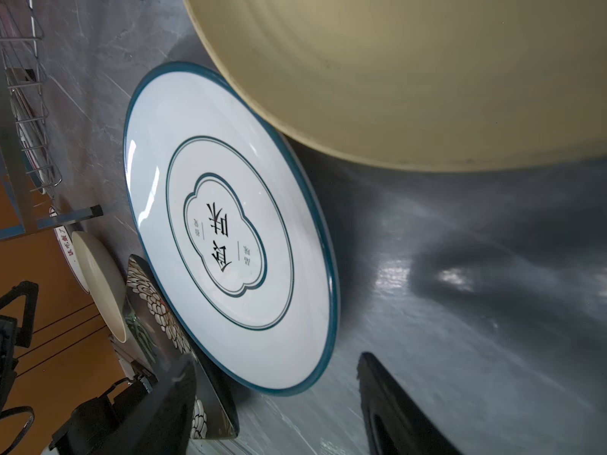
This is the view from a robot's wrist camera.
For the part of the dish rack at pixel (1, 76) to be kept by the crop, which half of the frame should be trimmed off, right or left?
Right.
Compared with the spot now at the image centre, does the yellow plate at pixel (403, 84) slip out of the picture later or earlier when the camera turns right?
Later.
Which side of the dish rack at pixel (1, 76) would you tap to send it toward the middle of the picture, right or left?
Left.
